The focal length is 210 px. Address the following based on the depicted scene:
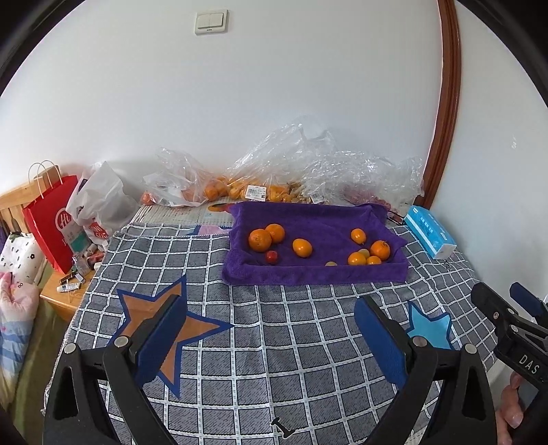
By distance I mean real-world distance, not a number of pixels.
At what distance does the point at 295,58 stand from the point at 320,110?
0.559 ft

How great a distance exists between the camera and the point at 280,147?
1.652 feet

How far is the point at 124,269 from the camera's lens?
1.038 ft

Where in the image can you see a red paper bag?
(51, 223)

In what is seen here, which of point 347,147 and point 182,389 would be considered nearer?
point 182,389

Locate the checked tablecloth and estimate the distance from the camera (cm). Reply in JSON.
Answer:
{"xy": [267, 342], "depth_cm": 25.2}

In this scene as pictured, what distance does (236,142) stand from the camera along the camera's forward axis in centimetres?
54.8

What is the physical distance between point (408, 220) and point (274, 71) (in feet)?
1.800

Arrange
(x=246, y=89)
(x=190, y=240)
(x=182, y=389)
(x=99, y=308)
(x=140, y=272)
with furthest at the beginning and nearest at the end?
(x=246, y=89) > (x=190, y=240) > (x=140, y=272) > (x=99, y=308) > (x=182, y=389)

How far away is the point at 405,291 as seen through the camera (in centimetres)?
33.6

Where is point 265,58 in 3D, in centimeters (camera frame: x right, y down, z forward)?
(-1.2, -47.4, 40.6)

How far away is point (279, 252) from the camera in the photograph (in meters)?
0.393

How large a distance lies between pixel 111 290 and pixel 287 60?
66.1 cm

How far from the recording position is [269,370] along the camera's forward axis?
218 mm

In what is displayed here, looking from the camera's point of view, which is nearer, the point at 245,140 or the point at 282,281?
the point at 282,281

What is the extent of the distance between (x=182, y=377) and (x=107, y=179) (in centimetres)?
53.0

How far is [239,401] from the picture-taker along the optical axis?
0.610 ft

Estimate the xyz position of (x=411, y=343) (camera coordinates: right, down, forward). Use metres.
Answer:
(0.057, 0.042, 0.063)

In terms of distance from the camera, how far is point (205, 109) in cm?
48.1
